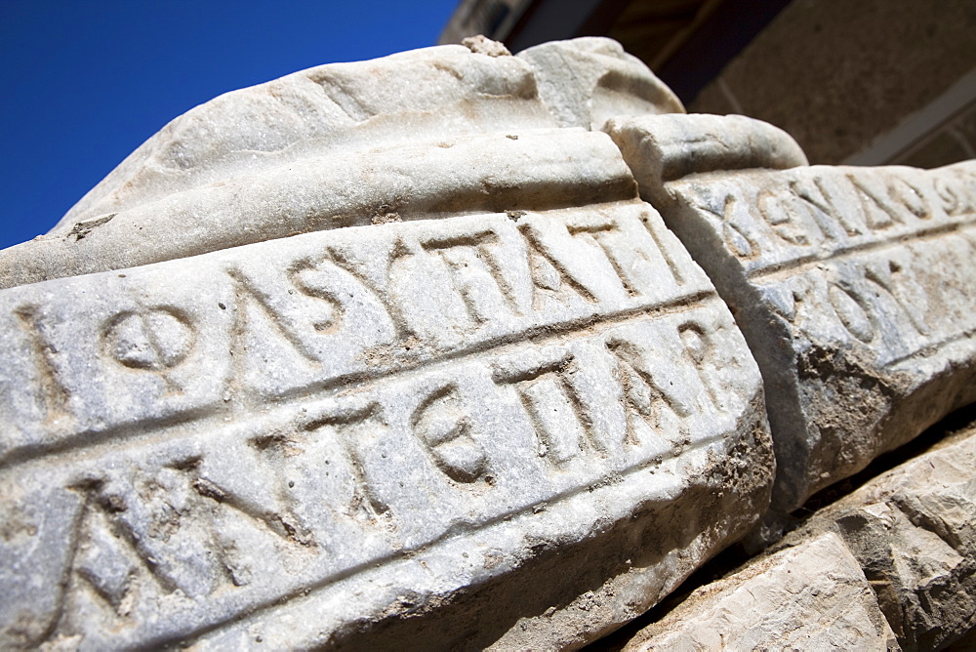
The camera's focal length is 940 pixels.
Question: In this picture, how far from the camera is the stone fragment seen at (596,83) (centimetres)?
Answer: It's roughly 92.3 centimetres from the lens.

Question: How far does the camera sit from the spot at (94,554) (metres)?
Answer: Its depth is about 0.524 metres.

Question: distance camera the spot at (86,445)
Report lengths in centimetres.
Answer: 54.3 centimetres, roughly.

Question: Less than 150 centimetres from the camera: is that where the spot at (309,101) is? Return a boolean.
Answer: true

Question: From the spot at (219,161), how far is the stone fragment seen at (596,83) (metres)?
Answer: Roughly 0.383 metres.

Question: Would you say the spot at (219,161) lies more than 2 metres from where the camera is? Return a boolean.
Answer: false

